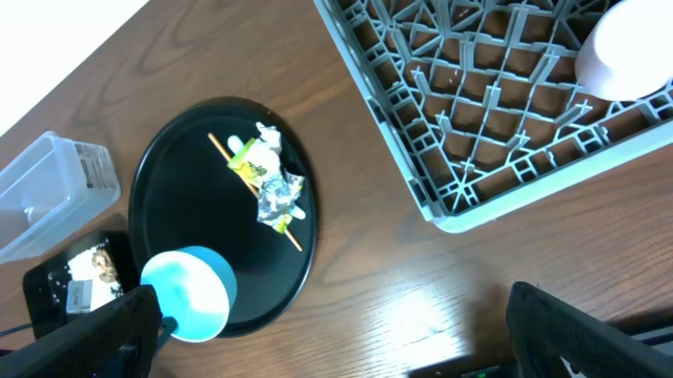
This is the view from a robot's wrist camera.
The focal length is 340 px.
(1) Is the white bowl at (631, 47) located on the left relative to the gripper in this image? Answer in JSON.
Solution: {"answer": false}
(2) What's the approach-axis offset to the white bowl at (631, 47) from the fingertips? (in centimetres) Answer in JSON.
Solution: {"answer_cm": 20.5}
